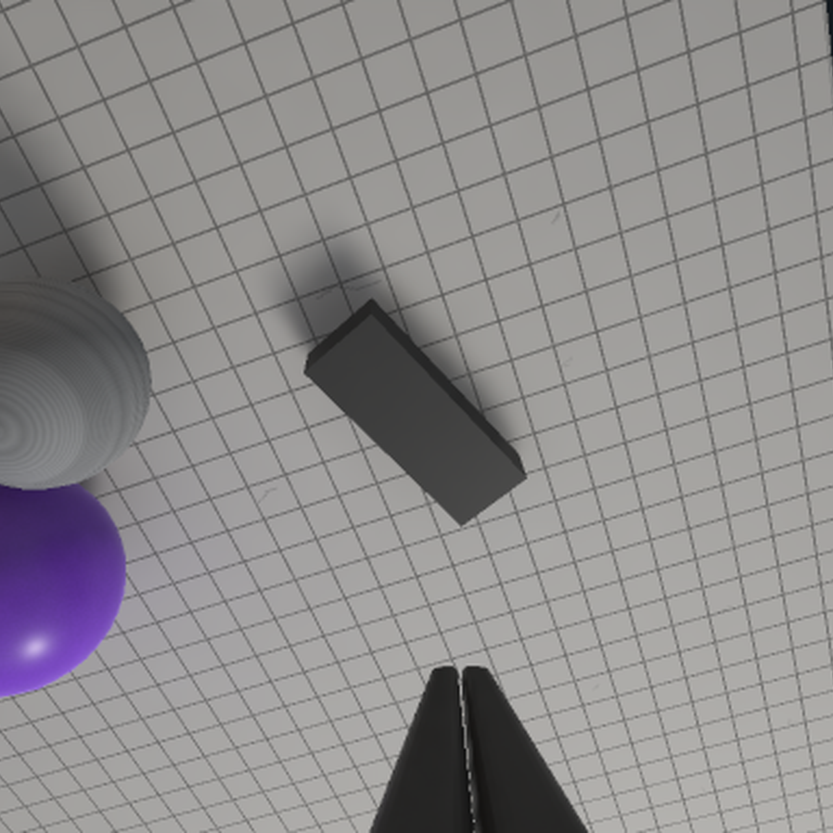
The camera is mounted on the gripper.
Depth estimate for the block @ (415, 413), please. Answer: 23.3 cm
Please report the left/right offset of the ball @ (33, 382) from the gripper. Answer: 9.7 cm to the left
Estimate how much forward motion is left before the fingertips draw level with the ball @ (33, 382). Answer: 6.3 cm
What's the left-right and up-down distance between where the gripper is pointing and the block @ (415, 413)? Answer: 0.6 cm to the left, then 0.5 cm up
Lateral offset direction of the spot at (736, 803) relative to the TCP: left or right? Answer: right
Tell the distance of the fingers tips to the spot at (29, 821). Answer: 27.6 cm
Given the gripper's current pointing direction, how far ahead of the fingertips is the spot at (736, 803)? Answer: 12.2 cm
